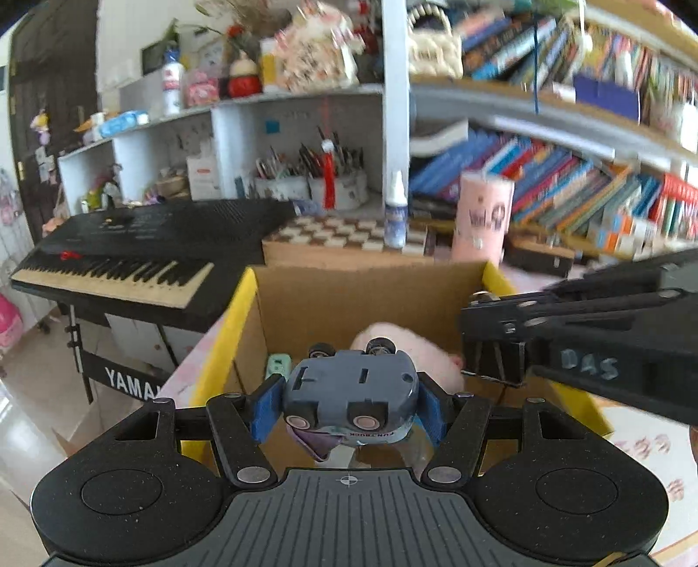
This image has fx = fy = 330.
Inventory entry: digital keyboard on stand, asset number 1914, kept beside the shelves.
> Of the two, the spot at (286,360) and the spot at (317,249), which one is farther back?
spot at (317,249)
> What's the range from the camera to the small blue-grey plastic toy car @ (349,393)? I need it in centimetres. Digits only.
11.8
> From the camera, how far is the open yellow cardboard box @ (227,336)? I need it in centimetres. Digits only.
21.4
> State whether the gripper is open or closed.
Closed around an object
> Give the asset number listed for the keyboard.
1914
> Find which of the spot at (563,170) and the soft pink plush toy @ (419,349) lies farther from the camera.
spot at (563,170)
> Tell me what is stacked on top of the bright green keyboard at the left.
The keyboard is black, not green.
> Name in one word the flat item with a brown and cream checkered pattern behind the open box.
Chessboard
